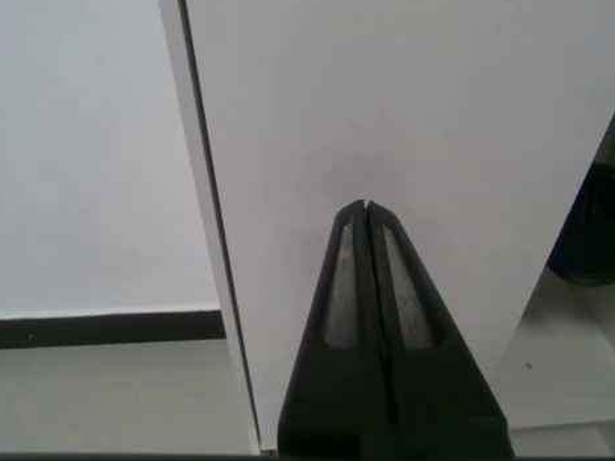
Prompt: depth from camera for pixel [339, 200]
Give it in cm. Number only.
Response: 25.6

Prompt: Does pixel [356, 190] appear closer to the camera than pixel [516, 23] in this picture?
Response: no

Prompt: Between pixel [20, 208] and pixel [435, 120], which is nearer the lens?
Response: pixel [435, 120]

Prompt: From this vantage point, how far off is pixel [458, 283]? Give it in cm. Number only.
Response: 31.3

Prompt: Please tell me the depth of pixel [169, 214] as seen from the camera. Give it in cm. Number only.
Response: 59.5

